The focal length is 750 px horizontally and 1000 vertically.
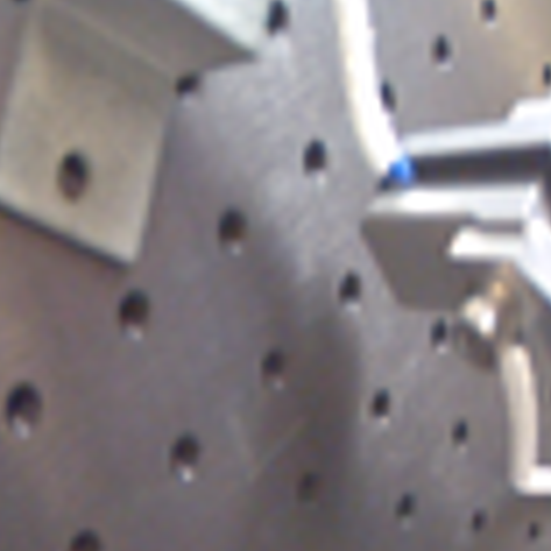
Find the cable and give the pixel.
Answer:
(349, 10)

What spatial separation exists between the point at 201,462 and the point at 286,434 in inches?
0.86

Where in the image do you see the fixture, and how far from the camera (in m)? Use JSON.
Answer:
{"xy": [116, 10], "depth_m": 0.112}

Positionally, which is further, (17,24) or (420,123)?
(420,123)

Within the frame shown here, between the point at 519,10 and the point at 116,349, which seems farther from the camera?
the point at 519,10

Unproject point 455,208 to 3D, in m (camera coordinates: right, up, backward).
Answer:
(0.029, 0.008, -0.116)

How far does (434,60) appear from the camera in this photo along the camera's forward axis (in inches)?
7.19

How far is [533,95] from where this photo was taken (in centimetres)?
21.4

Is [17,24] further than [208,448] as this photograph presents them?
No

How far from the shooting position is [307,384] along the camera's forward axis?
0.16 m

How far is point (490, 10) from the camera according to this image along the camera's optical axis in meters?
0.20

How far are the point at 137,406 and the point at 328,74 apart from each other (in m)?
0.07

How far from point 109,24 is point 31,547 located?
0.07 m

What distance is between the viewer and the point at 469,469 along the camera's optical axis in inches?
7.96

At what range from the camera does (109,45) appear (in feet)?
0.40

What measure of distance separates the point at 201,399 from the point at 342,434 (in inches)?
1.58

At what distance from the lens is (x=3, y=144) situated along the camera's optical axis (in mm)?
112

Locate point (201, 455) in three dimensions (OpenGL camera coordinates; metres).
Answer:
(-0.014, -0.027, -0.144)

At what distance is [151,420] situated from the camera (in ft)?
0.45
